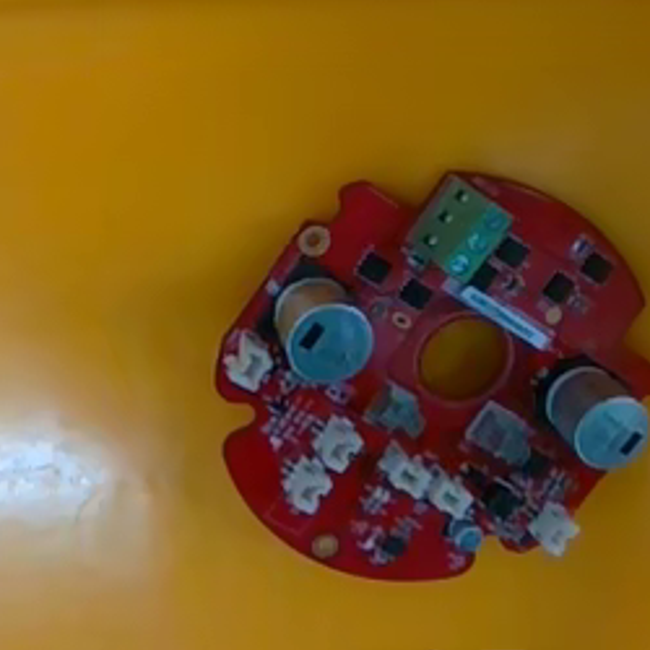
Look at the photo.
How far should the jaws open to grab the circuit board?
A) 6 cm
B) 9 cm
B)
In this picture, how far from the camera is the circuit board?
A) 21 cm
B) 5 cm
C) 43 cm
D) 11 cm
A)
